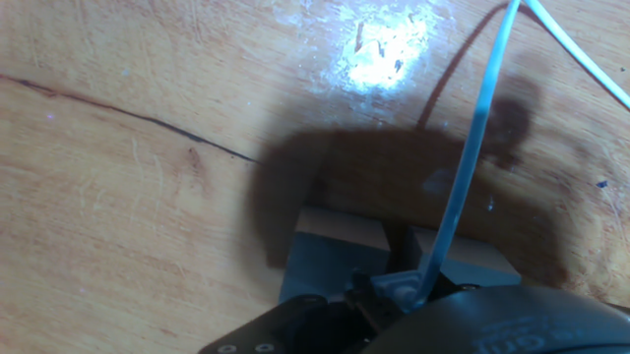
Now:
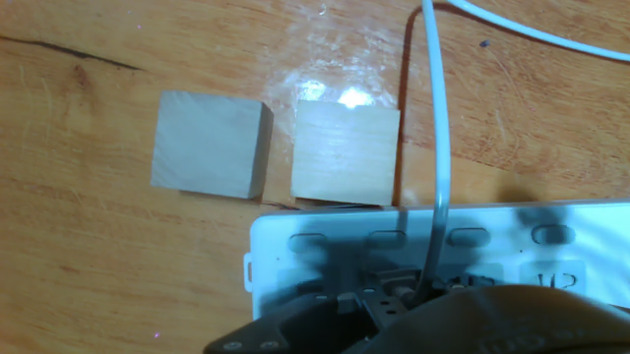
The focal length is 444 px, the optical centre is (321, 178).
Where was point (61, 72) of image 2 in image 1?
[175, 152]
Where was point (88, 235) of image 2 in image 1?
[188, 305]
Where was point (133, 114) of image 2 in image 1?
[242, 202]
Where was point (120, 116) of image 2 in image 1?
[229, 202]
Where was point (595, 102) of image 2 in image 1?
out of view
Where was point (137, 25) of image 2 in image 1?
[255, 116]
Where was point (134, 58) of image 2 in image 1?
[249, 149]
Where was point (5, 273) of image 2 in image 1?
[108, 328]
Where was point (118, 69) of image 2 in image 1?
[232, 157]
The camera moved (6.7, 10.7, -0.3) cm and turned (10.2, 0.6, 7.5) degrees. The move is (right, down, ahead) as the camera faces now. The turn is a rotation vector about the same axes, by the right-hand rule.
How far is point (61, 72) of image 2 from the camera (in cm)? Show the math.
In image 1: (175, 152)
Lens distortion: small
Corrected for the turn = (175, 152) rotated by (-10.2, -0.6, -7.5) degrees = (171, 251)
Parallax in y = 251 - 72 = 179 px
Pixels from centre = 251 - 178 = 73 px
Depth = (focal length × move down - pixels from centre × move ahead) / parallax = (444 × 10.7 - 73 × (-0.3)) / 179 = (4750.8 - (-21.9)) / 179 = 4772.7 / 179 = 26.7 cm
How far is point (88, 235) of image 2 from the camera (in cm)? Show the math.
In image 1: (188, 305)
Lens distortion: small
Corrected for the turn = (188, 305) rotated by (-10.2, -0.6, -7.5) degrees = (197, 415)
Parallax in y = 415 - 235 = 180 px
Pixels from centre = 415 - 178 = 237 px
Depth = (focal length × move down - pixels from centre × move ahead) / parallax = (444 × 10.7 - 237 × (-0.3)) / 180 = (4750.8 - (-71.1)) / 180 = 4821.9 / 180 = 26.8 cm
